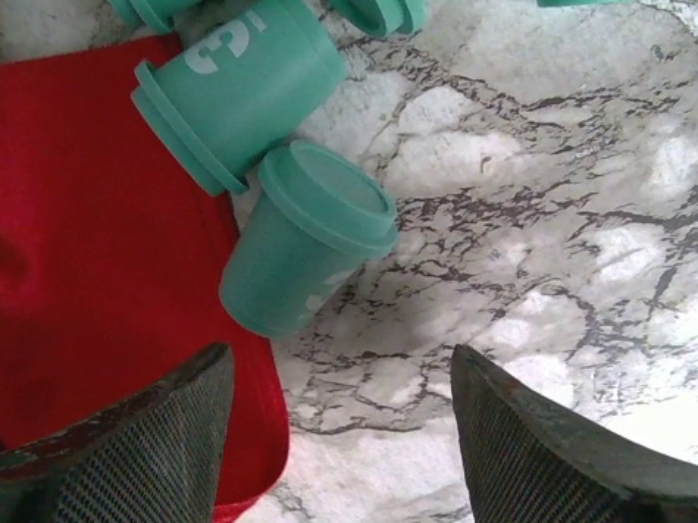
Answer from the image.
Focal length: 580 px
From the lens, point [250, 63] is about 12 centimeters away.
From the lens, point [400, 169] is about 15 centimeters away.
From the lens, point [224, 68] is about 12 centimeters away.
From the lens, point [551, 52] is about 14 centimeters away.
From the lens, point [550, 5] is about 12 centimeters away.
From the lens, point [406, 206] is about 15 centimeters away.
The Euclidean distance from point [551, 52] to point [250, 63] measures 7 centimeters.
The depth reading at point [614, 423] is 16 centimeters.
